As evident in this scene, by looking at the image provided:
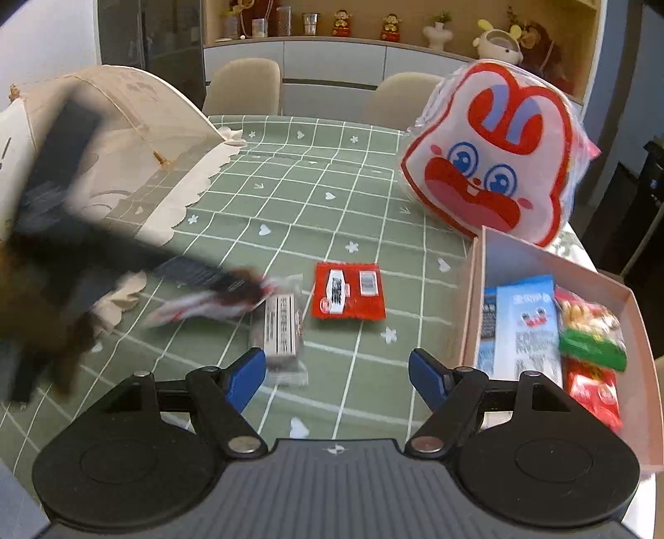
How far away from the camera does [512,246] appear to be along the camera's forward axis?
9.80 inches

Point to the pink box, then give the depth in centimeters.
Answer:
(473,315), 19.9 centimeters

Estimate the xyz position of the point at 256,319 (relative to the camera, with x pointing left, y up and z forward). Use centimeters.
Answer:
(6.7, -3.2, 25.2)

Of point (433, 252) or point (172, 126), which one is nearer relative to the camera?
point (433, 252)

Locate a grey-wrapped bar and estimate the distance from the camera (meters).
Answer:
[282, 328], 0.243 meters

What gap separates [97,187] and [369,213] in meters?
0.442

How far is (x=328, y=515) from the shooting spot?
39 mm

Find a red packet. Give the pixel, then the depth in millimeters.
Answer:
(347, 290), 273 millimeters

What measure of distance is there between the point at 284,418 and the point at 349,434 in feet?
0.150

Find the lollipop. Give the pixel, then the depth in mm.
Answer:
(199, 304), 237 mm

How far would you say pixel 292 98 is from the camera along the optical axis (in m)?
1.154

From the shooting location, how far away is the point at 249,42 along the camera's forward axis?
1010 mm

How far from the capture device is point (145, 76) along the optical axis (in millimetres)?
351

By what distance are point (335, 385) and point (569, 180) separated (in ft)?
1.001

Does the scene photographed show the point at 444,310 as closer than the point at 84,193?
Yes

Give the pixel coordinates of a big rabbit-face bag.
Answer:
[489, 154]

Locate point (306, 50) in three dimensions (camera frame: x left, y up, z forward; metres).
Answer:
(0.121, 0.940, 1.005)

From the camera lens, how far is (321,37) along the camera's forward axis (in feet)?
3.198

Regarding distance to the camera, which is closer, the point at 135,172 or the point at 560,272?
the point at 560,272

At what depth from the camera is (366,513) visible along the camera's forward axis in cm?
3.9

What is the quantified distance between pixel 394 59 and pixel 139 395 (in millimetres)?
1286

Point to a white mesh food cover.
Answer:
[124,137]

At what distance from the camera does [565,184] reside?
0.806 ft
